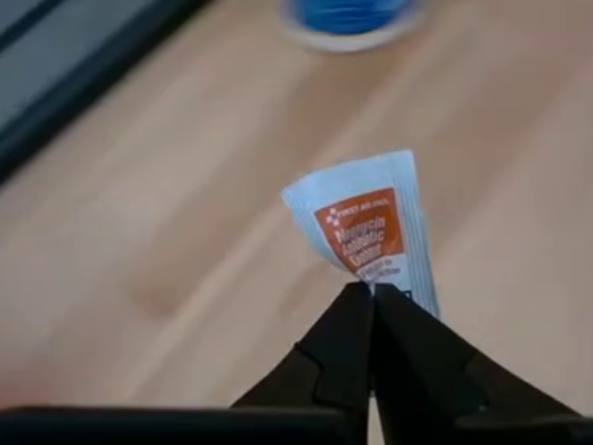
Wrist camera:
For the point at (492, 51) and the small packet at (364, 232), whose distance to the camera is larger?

point at (492, 51)

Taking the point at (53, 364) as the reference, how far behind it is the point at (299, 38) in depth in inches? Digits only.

3

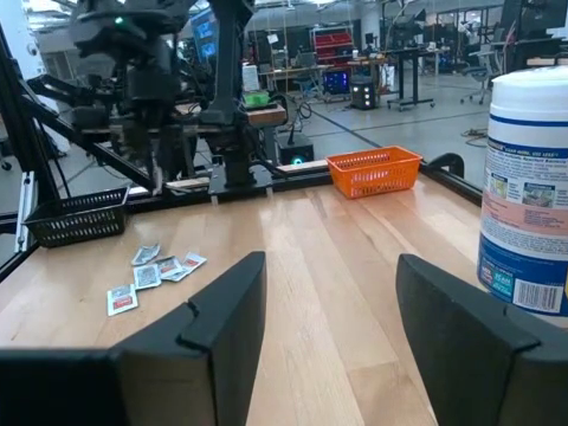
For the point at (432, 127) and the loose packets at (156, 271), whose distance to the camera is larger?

point at (432, 127)

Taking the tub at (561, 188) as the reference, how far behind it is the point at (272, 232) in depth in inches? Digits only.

12

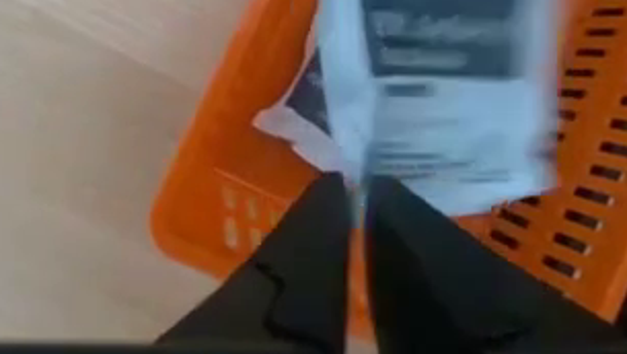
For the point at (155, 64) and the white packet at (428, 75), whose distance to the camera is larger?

point at (155, 64)

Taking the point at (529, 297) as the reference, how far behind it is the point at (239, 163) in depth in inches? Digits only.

5

